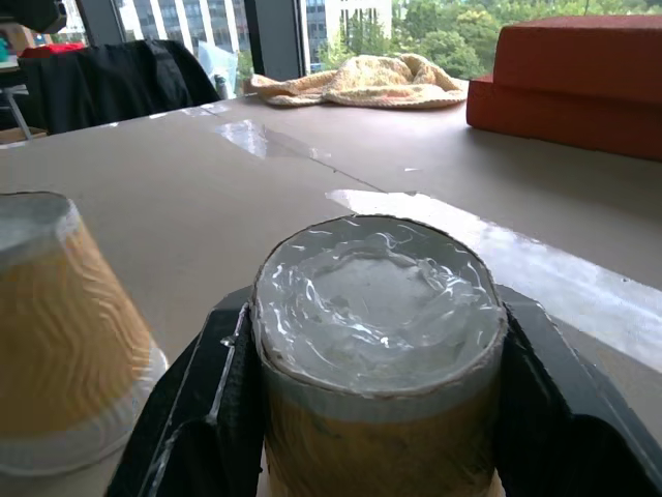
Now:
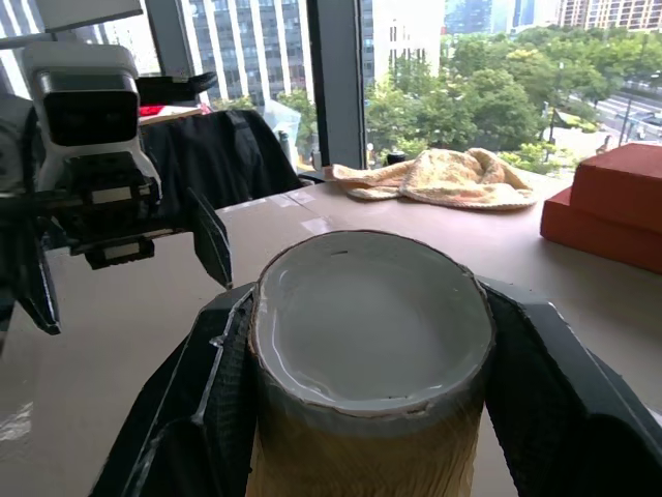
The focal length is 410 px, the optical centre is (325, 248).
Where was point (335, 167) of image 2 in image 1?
[254, 77]
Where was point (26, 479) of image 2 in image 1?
out of view
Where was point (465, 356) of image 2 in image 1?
on the gripper
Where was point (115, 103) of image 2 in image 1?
out of view
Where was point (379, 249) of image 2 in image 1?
moved
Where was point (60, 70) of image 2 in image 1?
out of view
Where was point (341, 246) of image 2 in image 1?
moved
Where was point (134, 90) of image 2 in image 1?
out of view
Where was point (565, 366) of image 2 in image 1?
on the gripper
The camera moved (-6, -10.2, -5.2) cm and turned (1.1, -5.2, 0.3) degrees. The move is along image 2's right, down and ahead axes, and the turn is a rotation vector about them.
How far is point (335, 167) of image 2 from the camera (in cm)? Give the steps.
Same point in image 1: (254, 77)
Lens distortion: small
Without the rotation = (254, 77) rotated by (-1.1, 5.2, -0.3) degrees = (291, 88)
Parallax in y = 88 - 167 = -79 px
Pixels from centre = 88 - 248 = -160 px
Depth = (focal length * move down - pixels from centre * move ahead) / parallax = (410 * (-10.2) - (-160) * (-5.2)) / (-79) = (-4182 - 832) / (-79) = -5014 / (-79) = 63.5 cm
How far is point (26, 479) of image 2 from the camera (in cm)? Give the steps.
Same point in image 1: out of view, so can't triangulate
Estimated depth ~ 25.6 cm
